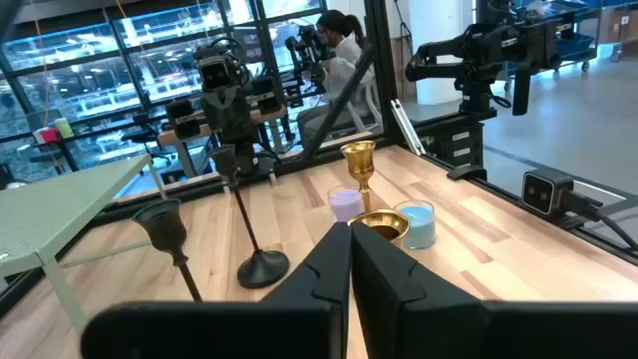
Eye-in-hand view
Question: Looking at a transparency of this image from the side where it reads correctly, is the blue candle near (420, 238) to the right or left?
Answer: right

Question: Would you need to add to the blue candle's x-coordinate to reach the centre's x?
Answer: no

